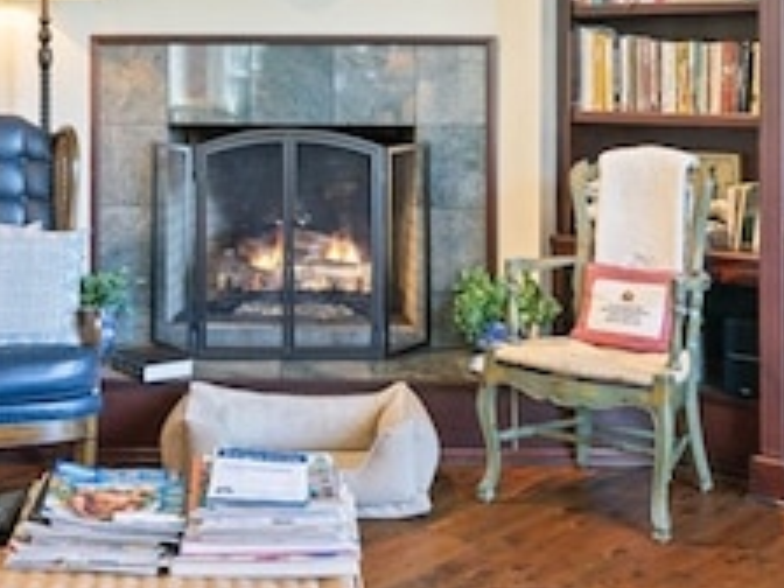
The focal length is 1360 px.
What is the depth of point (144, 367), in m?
4.484
